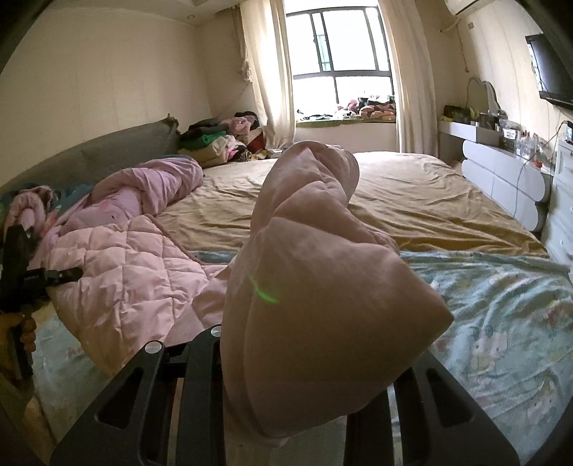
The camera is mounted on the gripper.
Where along the depth axis is point [170, 122], counting from the camera (m)? A rough figure will do. Format: JSON
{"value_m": 1.8}
Where along the depth axis is point [164, 95], counting from the camera (m)? A rough figure will do. Format: JSON
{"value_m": 1.8}
Where along the depth axis is point [443, 169], counting from the camera (m)? A rough figure will do. Format: JSON
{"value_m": 0.9}
